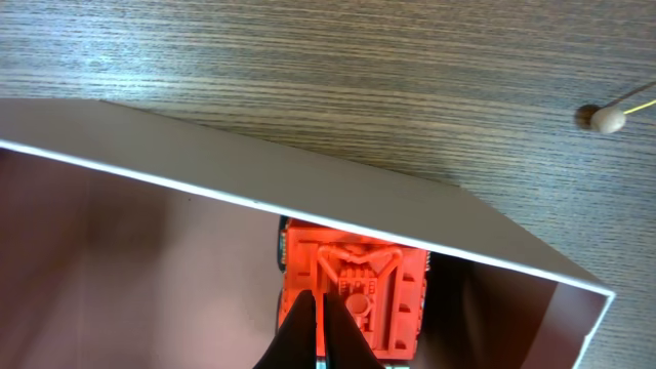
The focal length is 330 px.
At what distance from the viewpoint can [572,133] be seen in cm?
16.0

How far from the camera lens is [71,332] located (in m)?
0.185

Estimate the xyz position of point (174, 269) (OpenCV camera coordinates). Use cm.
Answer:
(-8.3, 4.7, 18.2)

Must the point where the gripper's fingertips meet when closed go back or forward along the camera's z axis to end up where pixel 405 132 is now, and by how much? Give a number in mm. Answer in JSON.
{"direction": "forward", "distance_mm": 67}

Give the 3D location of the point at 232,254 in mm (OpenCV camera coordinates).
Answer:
(-50, 38, 179)

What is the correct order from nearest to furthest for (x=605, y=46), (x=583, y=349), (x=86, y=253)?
(x=583, y=349), (x=605, y=46), (x=86, y=253)

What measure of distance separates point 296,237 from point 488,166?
0.111 meters

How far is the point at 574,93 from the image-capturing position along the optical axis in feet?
0.511

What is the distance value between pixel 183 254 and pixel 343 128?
0.109 metres

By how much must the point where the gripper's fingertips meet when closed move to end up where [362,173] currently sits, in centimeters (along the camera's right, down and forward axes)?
(1.6, -3.9, 4.5)

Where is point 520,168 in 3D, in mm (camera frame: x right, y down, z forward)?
(97, -7, 165)

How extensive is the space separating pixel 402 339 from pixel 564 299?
0.050m

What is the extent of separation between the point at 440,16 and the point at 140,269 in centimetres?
20.0

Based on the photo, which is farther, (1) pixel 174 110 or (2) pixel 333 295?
(1) pixel 174 110

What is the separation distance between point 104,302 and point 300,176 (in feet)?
0.526

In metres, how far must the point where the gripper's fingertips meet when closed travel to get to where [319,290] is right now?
0.012

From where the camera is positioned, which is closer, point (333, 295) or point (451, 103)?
point (333, 295)

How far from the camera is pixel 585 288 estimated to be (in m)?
0.076

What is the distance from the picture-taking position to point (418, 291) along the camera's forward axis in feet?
0.359

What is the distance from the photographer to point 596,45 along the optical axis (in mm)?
151

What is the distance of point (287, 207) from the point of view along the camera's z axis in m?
0.075

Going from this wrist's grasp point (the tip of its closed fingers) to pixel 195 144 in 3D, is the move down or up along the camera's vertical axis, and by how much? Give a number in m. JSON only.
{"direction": "up", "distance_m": 0.049}

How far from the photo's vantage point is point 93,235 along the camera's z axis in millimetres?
179

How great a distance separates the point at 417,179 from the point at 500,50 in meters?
0.071

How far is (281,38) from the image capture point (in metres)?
0.154

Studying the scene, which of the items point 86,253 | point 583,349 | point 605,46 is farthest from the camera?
point 86,253

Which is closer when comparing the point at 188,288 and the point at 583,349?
the point at 583,349
